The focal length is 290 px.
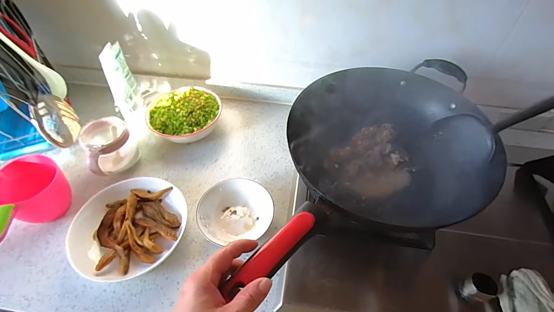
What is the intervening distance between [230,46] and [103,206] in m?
0.441

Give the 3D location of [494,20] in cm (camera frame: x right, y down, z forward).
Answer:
(42.4, -26.4, 55.5)

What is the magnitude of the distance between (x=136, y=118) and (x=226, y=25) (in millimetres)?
315

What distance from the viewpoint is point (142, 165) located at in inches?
25.33

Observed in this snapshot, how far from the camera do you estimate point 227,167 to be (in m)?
0.637

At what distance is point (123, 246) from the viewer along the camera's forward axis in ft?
1.640

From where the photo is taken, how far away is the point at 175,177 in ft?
2.020

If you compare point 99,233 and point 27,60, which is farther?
point 27,60

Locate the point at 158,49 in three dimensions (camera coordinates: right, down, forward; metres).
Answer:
(-0.307, -0.276, 0.743)

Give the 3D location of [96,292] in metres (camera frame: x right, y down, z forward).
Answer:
(-0.296, 0.223, 0.468)

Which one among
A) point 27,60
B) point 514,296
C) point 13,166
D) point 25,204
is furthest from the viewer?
point 27,60

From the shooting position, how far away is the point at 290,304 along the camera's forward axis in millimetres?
453

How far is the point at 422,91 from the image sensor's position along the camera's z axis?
1.840 feet

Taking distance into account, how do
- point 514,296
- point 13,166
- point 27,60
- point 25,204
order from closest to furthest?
point 514,296, point 25,204, point 13,166, point 27,60

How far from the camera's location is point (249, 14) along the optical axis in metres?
0.625

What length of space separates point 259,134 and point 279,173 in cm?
12.5

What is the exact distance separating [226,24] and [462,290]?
0.687 m

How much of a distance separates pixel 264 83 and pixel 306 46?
0.150 metres

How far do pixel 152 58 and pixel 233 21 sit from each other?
10.35 inches

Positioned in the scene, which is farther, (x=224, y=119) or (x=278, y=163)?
(x=224, y=119)

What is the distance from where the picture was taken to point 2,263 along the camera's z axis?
49.8cm

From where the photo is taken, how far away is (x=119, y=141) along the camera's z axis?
0.577 metres

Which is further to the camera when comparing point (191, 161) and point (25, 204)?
point (191, 161)
